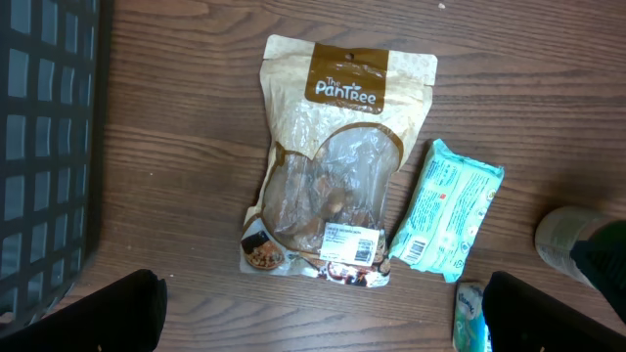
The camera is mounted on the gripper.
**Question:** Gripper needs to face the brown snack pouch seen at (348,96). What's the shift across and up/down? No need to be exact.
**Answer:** 1 inch right and 1 inch up, then it's aligned.

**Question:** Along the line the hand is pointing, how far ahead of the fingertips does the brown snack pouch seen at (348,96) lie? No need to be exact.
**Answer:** 8 inches from the fingertips.

